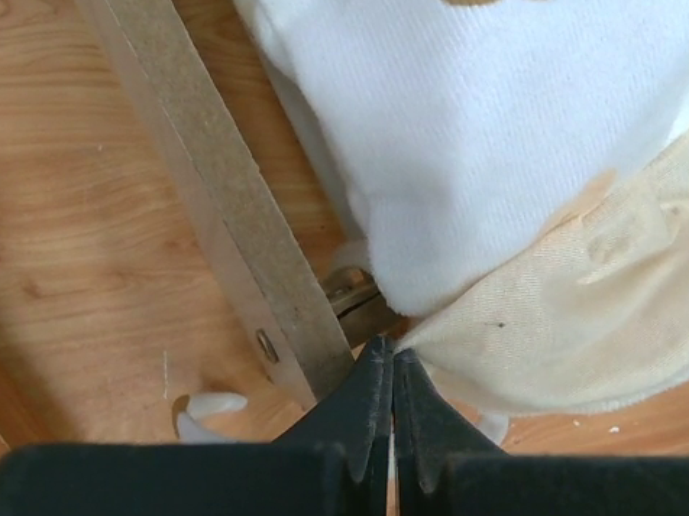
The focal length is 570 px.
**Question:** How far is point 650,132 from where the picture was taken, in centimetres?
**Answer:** 14.6

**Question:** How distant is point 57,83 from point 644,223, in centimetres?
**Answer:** 24.9

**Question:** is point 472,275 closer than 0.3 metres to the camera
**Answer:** yes

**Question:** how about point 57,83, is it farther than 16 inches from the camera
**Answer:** no

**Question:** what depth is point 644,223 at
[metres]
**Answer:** 0.156

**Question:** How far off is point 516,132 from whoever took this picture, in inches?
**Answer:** 5.2

